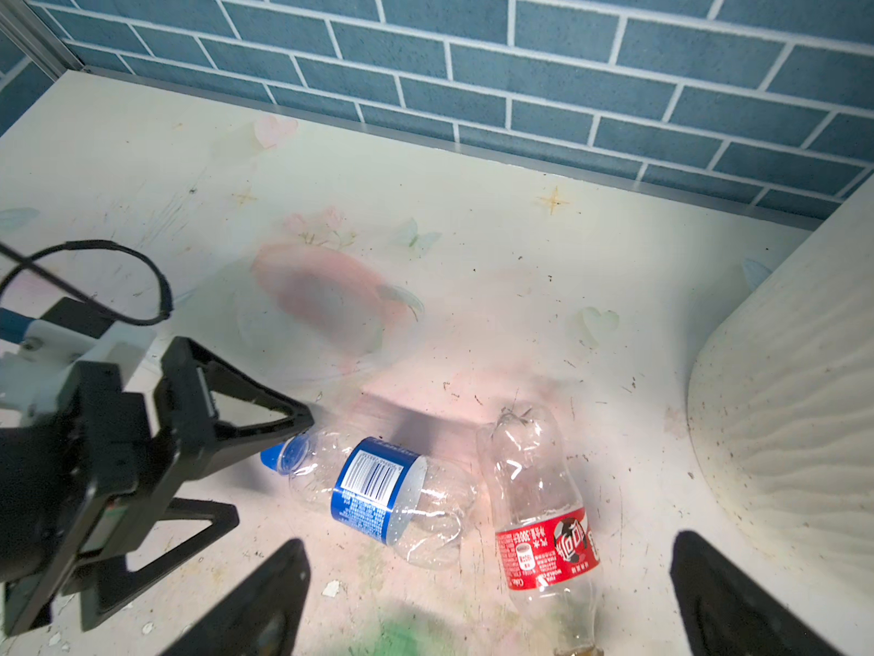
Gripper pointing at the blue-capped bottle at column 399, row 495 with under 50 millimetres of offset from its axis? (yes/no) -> no
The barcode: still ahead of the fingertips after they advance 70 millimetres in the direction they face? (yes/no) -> yes
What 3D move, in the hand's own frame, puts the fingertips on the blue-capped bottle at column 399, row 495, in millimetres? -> It's 53 millimetres to the left, 98 millimetres down and 108 millimetres forward in the gripper's frame.
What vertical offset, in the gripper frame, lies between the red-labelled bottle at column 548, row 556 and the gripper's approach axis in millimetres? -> About 113 millimetres down.
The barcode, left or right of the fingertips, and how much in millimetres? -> Maybe 73 millimetres to the left.
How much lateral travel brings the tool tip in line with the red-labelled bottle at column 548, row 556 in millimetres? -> Approximately 38 millimetres to the right.
